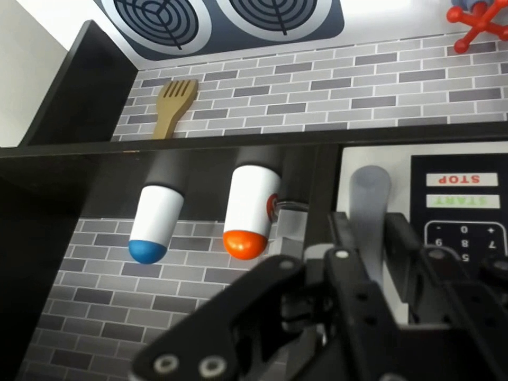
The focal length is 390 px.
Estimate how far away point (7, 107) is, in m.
0.66
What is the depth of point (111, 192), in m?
0.33
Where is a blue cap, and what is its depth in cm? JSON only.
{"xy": [147, 252], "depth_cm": 28.8}
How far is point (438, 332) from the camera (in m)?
0.10
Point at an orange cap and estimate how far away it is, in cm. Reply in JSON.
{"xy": [243, 242], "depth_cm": 23.4}
